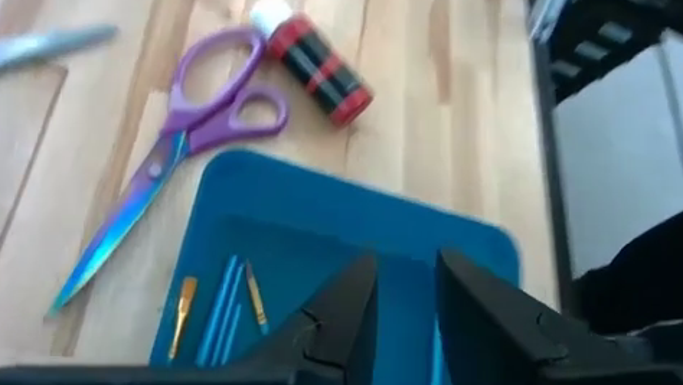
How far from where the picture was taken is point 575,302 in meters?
0.361

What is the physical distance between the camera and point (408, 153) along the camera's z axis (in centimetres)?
34.9

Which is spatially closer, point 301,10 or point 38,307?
point 38,307

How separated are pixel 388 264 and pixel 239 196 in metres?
0.108

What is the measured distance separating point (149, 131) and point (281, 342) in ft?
0.815

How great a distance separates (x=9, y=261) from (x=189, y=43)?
0.164 meters

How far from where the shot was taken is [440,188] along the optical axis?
1.146 ft

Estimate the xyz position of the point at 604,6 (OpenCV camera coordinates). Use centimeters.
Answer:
(31.1, -22.0, 52.9)

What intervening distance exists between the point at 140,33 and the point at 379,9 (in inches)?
7.45

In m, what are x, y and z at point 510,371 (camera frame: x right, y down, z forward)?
(0.024, 0.025, 0.065)

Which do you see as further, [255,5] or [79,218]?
[255,5]

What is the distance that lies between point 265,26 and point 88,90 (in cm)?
11.5

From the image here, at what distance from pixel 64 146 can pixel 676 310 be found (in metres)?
0.832

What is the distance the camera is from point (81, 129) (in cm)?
26.8

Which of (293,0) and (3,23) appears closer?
(3,23)

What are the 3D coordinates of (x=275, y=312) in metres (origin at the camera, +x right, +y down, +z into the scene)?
(-0.037, 0.069, 0.273)

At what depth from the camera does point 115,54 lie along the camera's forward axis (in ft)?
0.950

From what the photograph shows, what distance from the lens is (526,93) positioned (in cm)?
42.3

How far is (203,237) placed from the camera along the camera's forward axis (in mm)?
270

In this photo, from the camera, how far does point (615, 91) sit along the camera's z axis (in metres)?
1.884

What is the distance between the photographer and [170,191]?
10.81 inches

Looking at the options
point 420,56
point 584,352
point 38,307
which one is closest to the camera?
point 584,352

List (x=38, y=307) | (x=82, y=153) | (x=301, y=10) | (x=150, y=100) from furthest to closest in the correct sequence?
1. (x=301, y=10)
2. (x=150, y=100)
3. (x=82, y=153)
4. (x=38, y=307)
